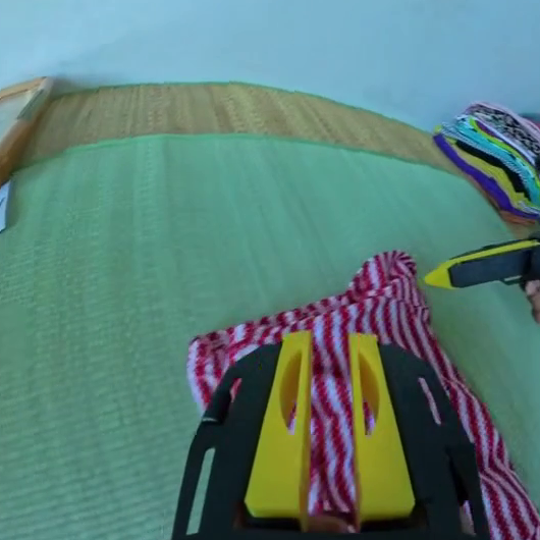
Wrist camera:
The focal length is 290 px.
**Question:** Depth check: is the spot at pixel (88,453) in front of the spot at pixel (275,290) from the camera's point of view? Return a boolean.
**Answer:** true

**Question:** Give the depth of the spot at pixel (471,306) relative to the camera.
**Answer:** 38.5 cm

**Question:** Which would the camera see as farther away: the spot at pixel (516,523) or the spot at pixel (324,135)?
**Answer:** the spot at pixel (324,135)

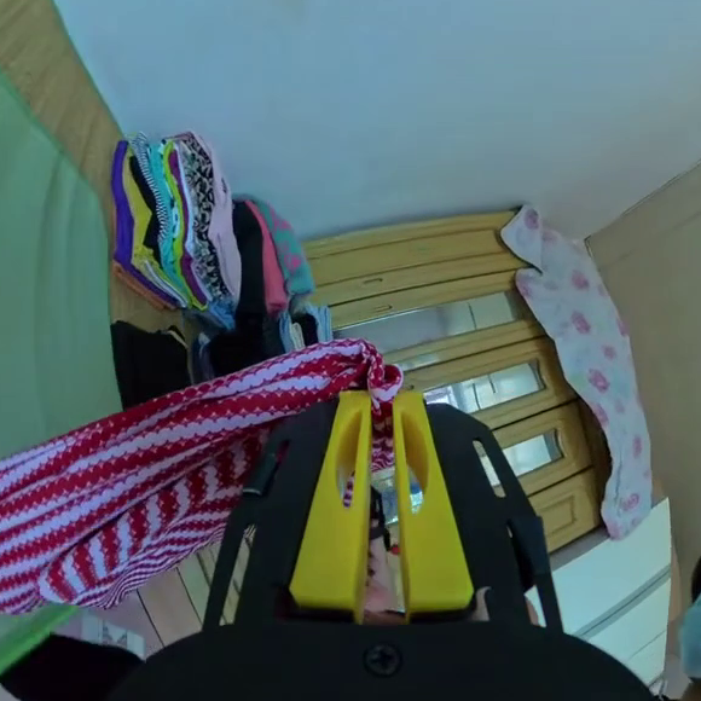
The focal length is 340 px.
**Question:** Depth check: is the spot at pixel (627,548) in front of the spot at pixel (267,312) from the camera's point of view? Return a boolean.
**Answer:** false

**Question:** Give the depth of the spot at pixel (639,161) relative to the camera.
**Answer:** 121.6 cm

**Question:** Which would the camera see as farther away: the spot at pixel (284,180) or the spot at pixel (510,359)?
**Answer:** the spot at pixel (510,359)

